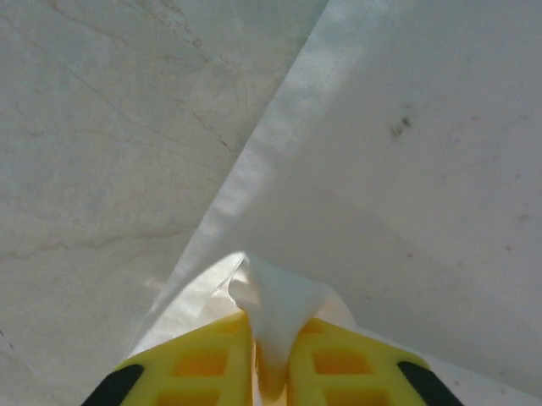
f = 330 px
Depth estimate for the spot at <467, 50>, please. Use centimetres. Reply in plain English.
The estimated depth of the spot at <467, 50> from the camera is 12.7 cm.
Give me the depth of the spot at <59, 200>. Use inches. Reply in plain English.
From where the picture was taken, the spot at <59, 200> is about 5.6 in away.
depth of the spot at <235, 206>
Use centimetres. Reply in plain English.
In camera coordinates, the spot at <235, 206> has a depth of 14.1 cm.
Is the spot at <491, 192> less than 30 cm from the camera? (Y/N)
Y
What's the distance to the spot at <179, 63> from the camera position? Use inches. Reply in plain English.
The range from the camera to the spot at <179, 63> is 5.1 in.
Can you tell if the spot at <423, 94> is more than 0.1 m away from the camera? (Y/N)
Y
